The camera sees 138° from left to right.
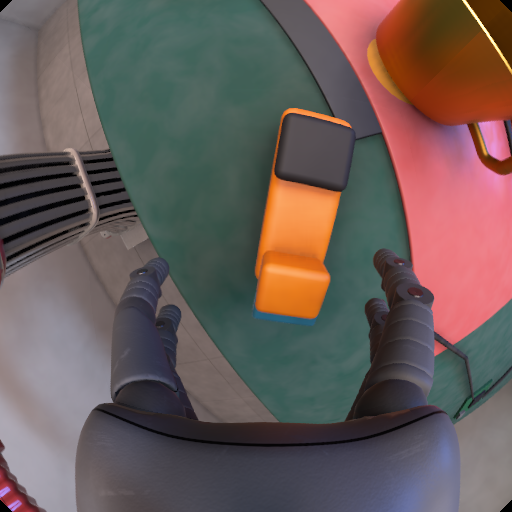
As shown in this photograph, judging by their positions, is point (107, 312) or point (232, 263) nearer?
point (232, 263)

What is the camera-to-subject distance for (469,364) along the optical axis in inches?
10.23

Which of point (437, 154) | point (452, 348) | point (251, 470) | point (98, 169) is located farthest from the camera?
point (98, 169)

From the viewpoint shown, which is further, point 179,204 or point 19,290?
point 19,290

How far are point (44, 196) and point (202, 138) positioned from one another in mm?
430

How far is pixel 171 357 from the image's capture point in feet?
0.326

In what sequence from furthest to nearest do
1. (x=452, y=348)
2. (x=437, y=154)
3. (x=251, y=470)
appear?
(x=452, y=348), (x=437, y=154), (x=251, y=470)

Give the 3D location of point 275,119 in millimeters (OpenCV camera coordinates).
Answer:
(16, -115, 153)

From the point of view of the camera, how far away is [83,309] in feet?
3.229

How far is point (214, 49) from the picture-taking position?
0.418 feet

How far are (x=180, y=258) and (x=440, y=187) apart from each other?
0.916ft

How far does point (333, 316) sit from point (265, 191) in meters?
0.150

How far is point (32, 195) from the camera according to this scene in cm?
26.5

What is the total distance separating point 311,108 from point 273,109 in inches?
1.29

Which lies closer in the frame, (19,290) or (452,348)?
(452,348)

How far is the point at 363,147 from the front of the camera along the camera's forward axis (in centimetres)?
15.5

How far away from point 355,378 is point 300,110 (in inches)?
13.23

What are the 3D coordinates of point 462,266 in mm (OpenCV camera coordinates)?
(262, 13, 179)

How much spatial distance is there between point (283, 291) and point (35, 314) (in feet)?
4.295

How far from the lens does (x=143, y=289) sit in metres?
0.089

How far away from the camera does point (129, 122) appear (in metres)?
0.156

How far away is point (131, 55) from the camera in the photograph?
0.125 meters

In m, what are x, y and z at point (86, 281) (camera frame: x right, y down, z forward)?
(-1.109, 0.167, 1.078)
